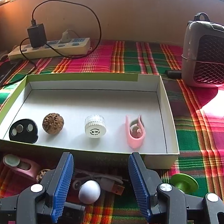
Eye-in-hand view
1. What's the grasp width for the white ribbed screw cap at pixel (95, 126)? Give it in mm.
about 25 millimeters
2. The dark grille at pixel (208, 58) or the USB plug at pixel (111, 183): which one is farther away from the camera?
the dark grille
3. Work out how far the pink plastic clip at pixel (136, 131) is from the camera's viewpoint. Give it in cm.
about 20.0 centimeters
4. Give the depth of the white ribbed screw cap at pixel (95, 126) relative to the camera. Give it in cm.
about 19.4 centimeters
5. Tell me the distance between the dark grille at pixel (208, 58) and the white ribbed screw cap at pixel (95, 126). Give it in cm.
about 23.2 centimeters
